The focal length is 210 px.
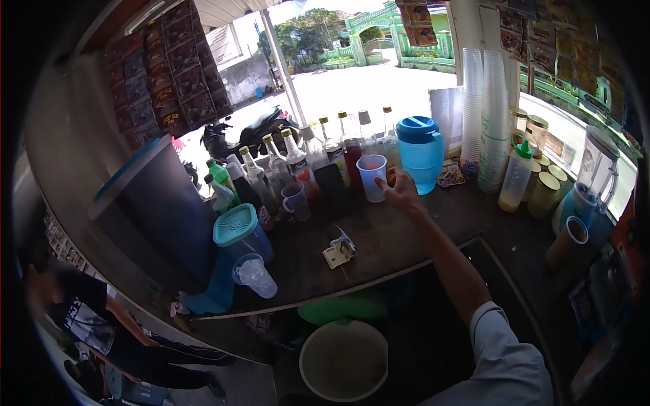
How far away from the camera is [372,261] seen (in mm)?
508

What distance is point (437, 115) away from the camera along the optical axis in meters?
0.615

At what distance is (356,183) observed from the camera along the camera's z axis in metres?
0.733

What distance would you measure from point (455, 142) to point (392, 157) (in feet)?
0.954

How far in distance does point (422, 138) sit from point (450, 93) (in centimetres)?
30.9

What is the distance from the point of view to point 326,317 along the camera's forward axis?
2.327 feet

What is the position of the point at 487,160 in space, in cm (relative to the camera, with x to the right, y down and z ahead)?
(48.6, -13.9, 51.1)

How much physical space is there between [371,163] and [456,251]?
0.390 metres

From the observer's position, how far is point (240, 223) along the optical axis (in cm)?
52.8

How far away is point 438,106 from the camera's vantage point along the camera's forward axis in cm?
59.8

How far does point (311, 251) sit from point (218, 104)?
513 millimetres

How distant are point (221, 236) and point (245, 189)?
154 millimetres

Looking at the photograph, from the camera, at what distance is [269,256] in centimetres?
60.6

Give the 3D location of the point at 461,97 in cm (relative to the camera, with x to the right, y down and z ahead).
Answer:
(46.3, -38.6, 57.1)

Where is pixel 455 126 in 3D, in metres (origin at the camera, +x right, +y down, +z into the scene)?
(0.461, -0.294, 0.644)

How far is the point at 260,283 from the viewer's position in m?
0.448

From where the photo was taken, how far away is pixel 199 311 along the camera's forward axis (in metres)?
0.474

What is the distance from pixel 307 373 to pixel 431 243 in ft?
2.769
